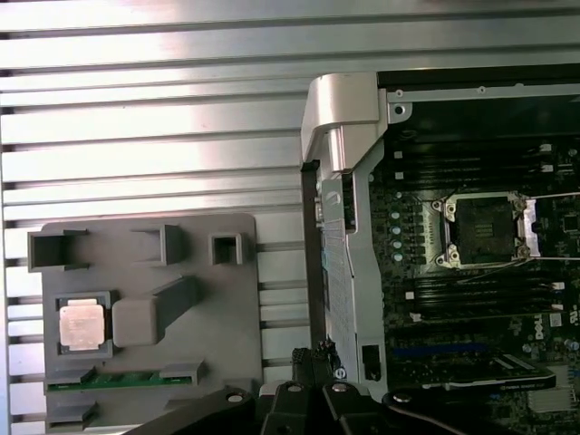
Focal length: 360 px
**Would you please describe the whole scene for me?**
An opened computer case lies on the right, showing a dark circuit board inside, and a grey fixture holding a few parts sits on the left. Both rest on a ridged, shiny metal surface, and the black gripper can be seen at the bottom edge.

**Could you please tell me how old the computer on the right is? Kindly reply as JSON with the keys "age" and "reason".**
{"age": null, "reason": "The computer's age can't be told from the photo."}

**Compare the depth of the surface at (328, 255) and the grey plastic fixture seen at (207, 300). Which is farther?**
the grey plastic fixture seen at (207, 300)

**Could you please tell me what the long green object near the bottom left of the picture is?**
It looks like a green memory stick held in a grey fixture.

